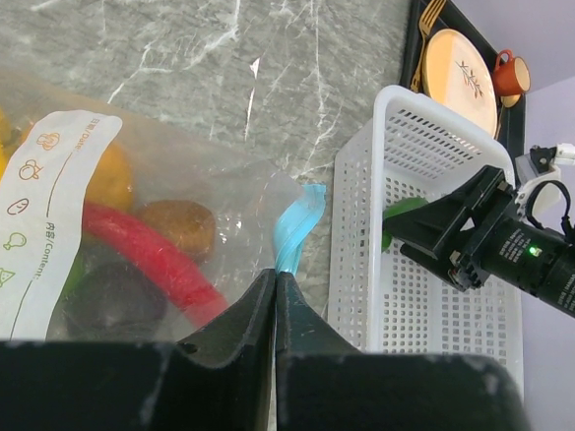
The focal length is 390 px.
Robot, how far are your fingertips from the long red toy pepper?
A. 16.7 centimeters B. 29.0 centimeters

A

